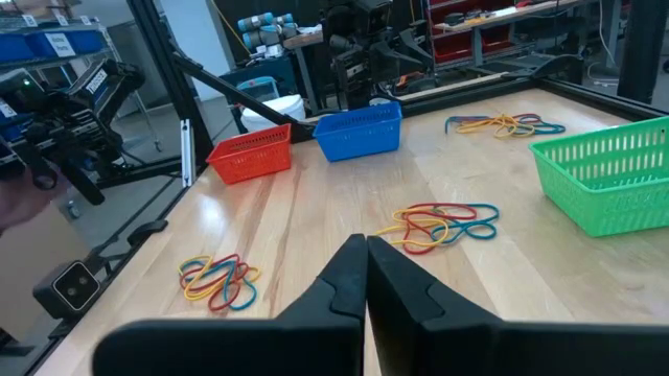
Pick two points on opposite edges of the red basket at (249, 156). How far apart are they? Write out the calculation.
Real size ≈ 13.8 cm
Opposite edges: (212, 165), (288, 145)
Apparent size = sqrt((288 - 212)^2 + (165 - 145)^2) = 79 px
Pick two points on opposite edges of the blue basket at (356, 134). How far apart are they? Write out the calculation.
Real size ≈ 13.6 cm
Opposite edges: (318, 141), (399, 125)
Apparent size = sqrt((399 - 318)^2 + (141 - 125)^2) = 83 px
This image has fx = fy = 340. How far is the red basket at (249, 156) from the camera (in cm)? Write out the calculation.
Distance from the camera = focal length * real size / apparent size = 340 * 13.8 / 79 = 59.4 cm
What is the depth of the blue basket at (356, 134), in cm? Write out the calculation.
Distance from the camera = focal length * real size / apparent size = 340 * 13.6 / 83 = 55.7 cm
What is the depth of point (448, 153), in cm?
52.3
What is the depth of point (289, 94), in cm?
272.2
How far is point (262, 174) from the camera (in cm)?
61.8
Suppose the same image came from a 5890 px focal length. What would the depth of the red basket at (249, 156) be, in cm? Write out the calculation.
Distance from the camera = focal length * real size / apparent size = 5890 * 13.8 / 79 = 1028.9 cm
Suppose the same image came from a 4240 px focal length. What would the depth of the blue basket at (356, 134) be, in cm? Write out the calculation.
Distance from the camera = focal length * real size / apparent size = 4240 * 13.6 / 83 = 694.7 cm
